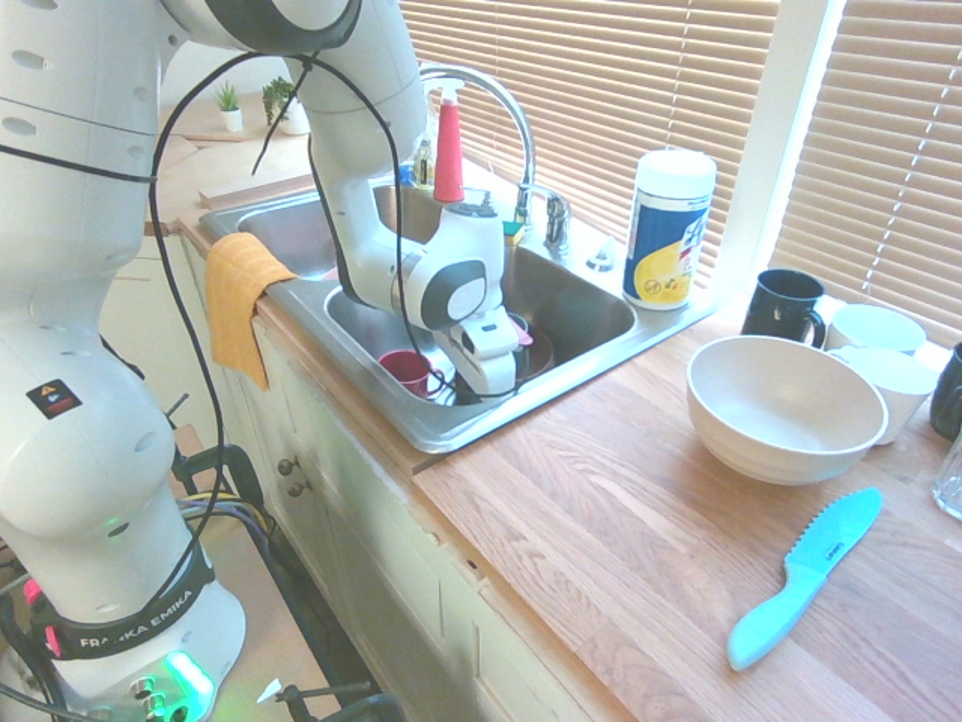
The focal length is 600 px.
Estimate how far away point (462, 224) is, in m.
0.708
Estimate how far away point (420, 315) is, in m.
0.686
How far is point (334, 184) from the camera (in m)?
0.607
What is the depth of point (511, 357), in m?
0.788
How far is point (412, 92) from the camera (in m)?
0.507
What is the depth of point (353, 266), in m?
0.715
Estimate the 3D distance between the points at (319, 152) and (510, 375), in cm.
36.5
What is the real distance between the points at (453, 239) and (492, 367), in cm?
17.5
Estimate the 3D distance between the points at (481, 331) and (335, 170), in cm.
28.7
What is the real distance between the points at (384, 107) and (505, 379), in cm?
39.3
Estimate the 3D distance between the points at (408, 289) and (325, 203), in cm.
12.9
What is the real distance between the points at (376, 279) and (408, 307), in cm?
5.4
